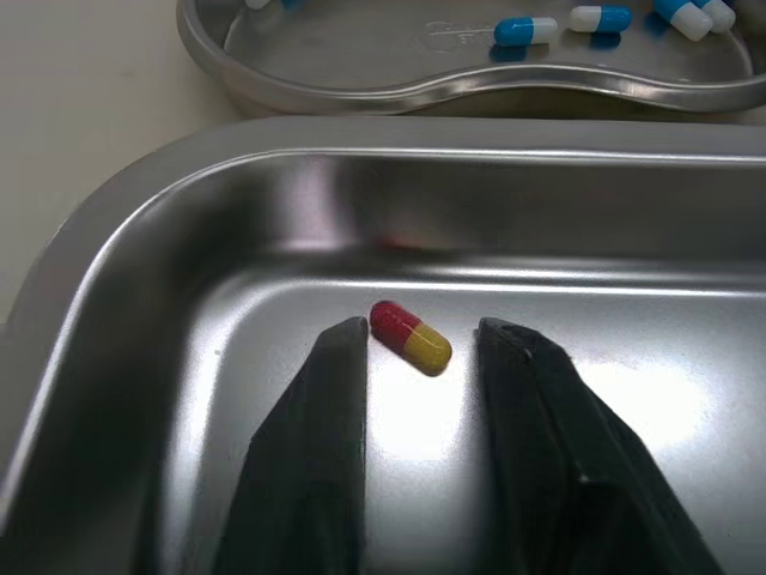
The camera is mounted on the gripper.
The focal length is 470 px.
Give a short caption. Gripper reaching for a capsule
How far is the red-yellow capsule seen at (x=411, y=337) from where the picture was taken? About 10 cm
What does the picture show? Two dark gripper fingers are on either side of a red and yellow capsule in a metal tray, with blue and white capsules in another tray behind it.
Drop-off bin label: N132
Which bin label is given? The drop-off bin label is N132.
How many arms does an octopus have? Eight arms
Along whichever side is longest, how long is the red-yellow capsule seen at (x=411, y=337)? About 2 cm
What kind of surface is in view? Shiny metal trays sit on a pale, plain surface.
